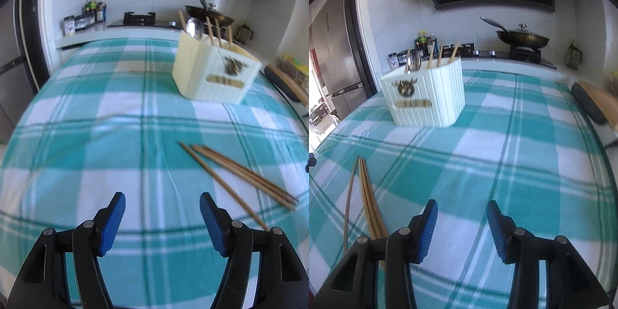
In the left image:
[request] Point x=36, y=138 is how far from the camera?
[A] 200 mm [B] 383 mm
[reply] [A] 200 mm
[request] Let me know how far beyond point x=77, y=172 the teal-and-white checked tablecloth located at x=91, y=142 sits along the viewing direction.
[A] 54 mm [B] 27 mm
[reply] [B] 27 mm
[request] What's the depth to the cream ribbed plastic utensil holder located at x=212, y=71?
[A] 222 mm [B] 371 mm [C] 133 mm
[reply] [A] 222 mm
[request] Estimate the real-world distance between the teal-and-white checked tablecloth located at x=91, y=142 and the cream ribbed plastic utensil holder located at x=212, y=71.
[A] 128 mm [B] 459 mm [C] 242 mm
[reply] [C] 242 mm
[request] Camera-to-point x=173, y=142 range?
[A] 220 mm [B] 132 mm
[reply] [A] 220 mm
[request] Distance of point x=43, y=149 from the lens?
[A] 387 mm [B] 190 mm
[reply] [B] 190 mm
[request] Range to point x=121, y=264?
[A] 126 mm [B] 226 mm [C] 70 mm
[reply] [A] 126 mm
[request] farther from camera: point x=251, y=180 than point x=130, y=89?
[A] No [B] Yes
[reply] [A] No
